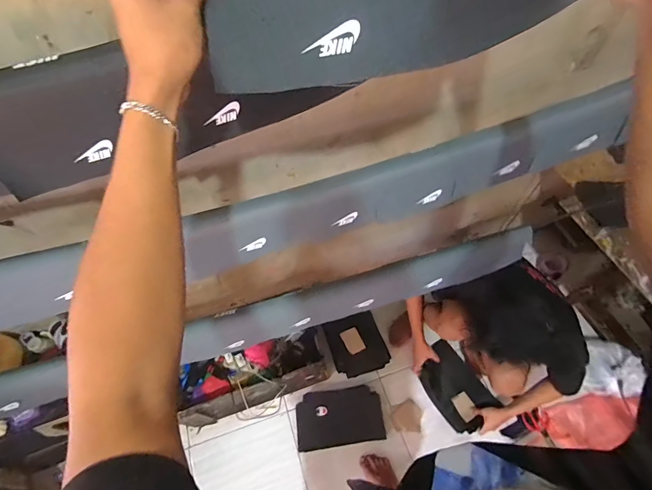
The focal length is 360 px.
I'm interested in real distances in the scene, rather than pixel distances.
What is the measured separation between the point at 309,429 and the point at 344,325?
0.393m

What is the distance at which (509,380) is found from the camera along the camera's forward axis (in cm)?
103.0

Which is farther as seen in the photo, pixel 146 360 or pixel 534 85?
pixel 534 85

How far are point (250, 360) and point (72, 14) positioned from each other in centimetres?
112.9

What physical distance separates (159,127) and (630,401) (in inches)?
59.12

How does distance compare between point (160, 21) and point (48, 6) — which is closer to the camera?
point (160, 21)

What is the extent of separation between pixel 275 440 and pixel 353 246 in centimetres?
75.3

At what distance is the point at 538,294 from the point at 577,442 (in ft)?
2.148

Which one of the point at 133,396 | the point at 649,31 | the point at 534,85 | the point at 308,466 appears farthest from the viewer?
the point at 308,466

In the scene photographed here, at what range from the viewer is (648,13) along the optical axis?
32.3 centimetres

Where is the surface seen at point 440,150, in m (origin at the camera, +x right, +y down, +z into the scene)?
(0.243, -0.201, 0.763)

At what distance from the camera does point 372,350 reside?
4.525ft

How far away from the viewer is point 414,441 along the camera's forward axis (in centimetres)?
128.6

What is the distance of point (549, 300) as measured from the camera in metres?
1.009

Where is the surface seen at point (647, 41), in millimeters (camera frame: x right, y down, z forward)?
(292, -185, 330)

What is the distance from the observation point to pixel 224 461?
1.224 m

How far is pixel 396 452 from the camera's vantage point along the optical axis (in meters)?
1.274

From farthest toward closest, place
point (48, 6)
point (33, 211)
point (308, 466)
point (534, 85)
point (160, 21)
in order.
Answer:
point (308, 466), point (534, 85), point (33, 211), point (48, 6), point (160, 21)

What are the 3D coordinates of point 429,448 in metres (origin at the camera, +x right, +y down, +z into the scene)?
(0.364, 0.715, 1.272)

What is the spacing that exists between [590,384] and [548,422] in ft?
0.677

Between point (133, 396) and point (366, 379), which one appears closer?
point (133, 396)

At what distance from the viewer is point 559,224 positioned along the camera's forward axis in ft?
4.789

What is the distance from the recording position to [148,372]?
0.830 ft
